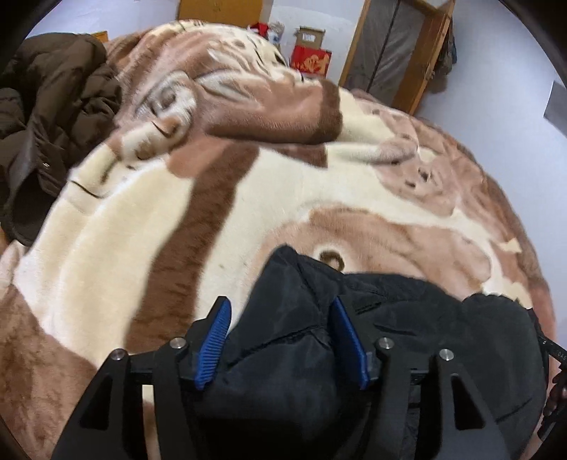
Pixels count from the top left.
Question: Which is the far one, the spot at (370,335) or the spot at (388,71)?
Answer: the spot at (388,71)

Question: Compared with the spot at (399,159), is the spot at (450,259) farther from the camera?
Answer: no

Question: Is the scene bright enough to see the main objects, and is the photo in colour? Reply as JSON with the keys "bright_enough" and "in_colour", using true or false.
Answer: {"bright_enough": true, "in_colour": true}

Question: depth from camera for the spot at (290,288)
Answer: about 5.2 inches

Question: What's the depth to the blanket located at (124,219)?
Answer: about 8.3 inches

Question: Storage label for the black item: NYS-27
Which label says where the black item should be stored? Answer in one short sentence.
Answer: The black item should be stored at NYS-27.

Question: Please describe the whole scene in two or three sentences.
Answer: A soft blanket in cream and brown patches is spread over a large surface, with a shiny black fabric item lying crumpled on it. The dark tips of a gripper reach in from the bottom, and another dark item sits at the left edge. Pale walls and a few household things can be seen in the background.

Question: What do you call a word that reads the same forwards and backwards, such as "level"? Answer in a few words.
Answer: A palindrome.

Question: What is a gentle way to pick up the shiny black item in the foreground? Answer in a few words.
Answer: Pinch a loose fold and lift slowly.

